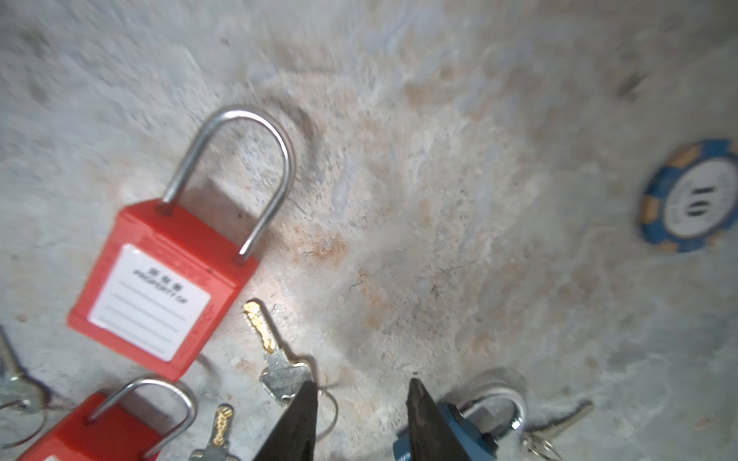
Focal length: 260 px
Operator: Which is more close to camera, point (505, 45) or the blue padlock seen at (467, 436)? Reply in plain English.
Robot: Of point (505, 45) and the blue padlock seen at (467, 436), the camera is closer to point (505, 45).
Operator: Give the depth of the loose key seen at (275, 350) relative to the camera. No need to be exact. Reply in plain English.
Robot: Looking through the camera, the loose key seen at (275, 350) is about 0.11m away.
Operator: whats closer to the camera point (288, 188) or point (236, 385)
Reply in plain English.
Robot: The nearer to the camera, of point (288, 188) and point (236, 385), is point (288, 188).
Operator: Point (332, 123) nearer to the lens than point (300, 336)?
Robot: yep
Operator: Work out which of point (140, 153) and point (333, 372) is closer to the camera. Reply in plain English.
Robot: Of point (140, 153) and point (333, 372), the one in front from the camera's view is point (140, 153).
